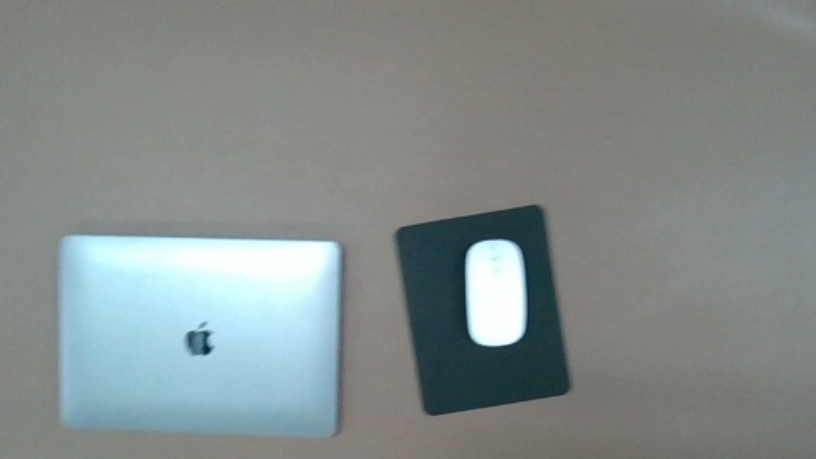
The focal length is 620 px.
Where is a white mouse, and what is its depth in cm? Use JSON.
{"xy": [498, 292], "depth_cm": 65.7}
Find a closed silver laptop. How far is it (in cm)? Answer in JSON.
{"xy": [200, 335], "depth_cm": 66.8}
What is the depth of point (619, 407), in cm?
67.5
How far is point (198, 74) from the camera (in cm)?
66.3
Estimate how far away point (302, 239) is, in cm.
67.1
